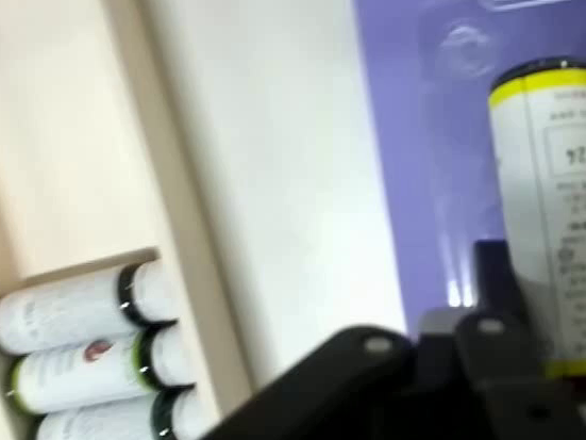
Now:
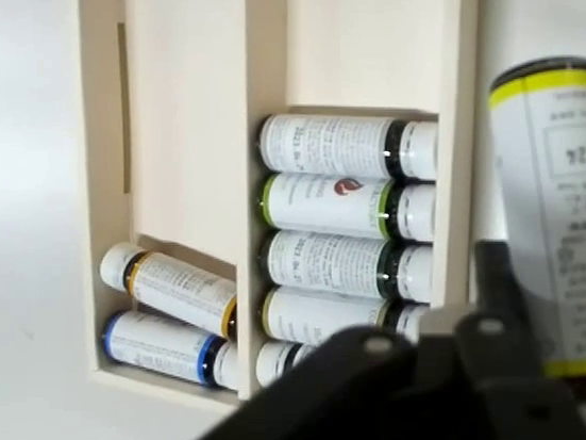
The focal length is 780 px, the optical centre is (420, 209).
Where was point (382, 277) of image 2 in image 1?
[159, 434]
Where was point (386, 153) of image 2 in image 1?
[123, 305]
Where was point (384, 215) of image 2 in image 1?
[142, 369]
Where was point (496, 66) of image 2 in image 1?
[211, 184]
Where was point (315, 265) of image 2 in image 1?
out of view
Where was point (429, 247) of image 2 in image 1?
[194, 389]
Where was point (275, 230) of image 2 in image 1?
[41, 417]
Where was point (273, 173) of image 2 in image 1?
[20, 357]
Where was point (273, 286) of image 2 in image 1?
out of view
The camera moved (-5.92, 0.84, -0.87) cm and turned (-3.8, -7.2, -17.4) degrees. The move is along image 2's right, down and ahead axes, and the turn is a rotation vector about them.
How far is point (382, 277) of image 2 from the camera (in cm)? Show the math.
Same point in image 1: (159, 434)
Lens distortion: small
Without the rotation = (159, 434) rotated by (3.8, 7.2, 17.4) degrees = (221, 303)
Shift in x = 221 - 382 = -161 px
Pixels from centre = 221 - 420 = -199 px
Depth = (focal length * move right - pixels from centre * move ahead) / shift = (780 * (-5.92) - (-199) * (-0.87)) / (-161) = (-4617.6 - 173.13) / (-161) = -4790.73 / (-161) = 29.8 cm
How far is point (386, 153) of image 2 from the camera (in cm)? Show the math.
Same point in image 1: (123, 305)
Lens distortion: small
Without the rotation = (123, 305) rotated by (3.8, 7.2, 17.4) degrees = (223, 176)
Shift in x = 223 - 386 = -163 px
Pixels from centre = 223 - 420 = -197 px
Depth = (focal length * move right - pixels from centre * move ahead) / shift = (780 * (-5.92) - (-197) * (-0.87)) / (-163) = (-4617.6 - 171.39) / (-163) = -4788.99 / (-163) = 29.4 cm
